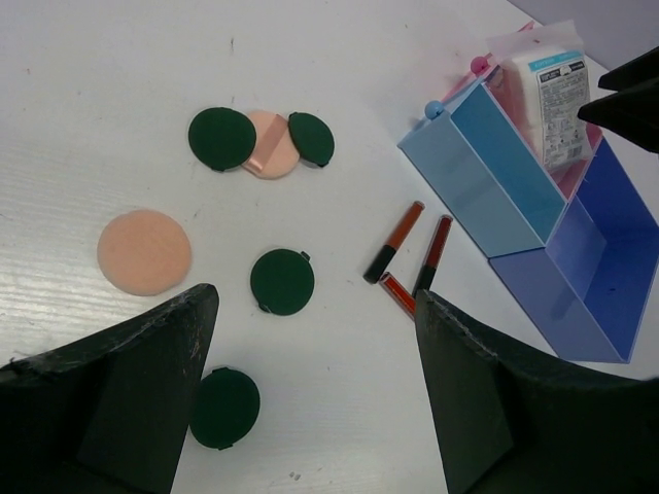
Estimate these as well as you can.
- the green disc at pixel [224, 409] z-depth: 284 mm
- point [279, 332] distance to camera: 320 mm
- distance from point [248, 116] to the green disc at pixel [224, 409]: 229 mm
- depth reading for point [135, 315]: 272 mm
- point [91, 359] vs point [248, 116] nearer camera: Point [91, 359]
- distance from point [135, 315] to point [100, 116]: 143 mm
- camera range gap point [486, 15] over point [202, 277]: 256 mm
